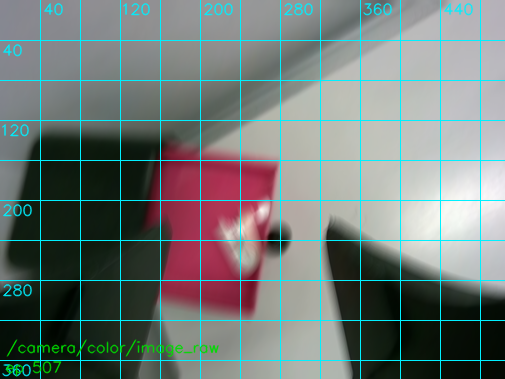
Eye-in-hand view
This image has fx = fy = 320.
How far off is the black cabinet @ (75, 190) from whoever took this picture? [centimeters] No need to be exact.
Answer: 38 cm.
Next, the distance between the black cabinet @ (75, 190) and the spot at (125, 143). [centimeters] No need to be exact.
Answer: 8 cm.
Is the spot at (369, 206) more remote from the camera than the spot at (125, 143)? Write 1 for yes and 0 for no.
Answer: 1
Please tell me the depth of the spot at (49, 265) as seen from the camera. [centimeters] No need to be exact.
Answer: 38 cm.
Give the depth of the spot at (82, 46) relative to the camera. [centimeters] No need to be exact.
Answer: 37 cm.
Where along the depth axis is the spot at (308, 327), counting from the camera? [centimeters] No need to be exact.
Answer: 44 cm.
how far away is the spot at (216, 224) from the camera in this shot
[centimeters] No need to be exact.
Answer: 38 cm.
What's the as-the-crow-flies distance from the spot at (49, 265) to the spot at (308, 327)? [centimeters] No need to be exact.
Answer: 34 cm.
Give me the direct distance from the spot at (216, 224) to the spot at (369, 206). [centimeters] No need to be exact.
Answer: 22 cm.
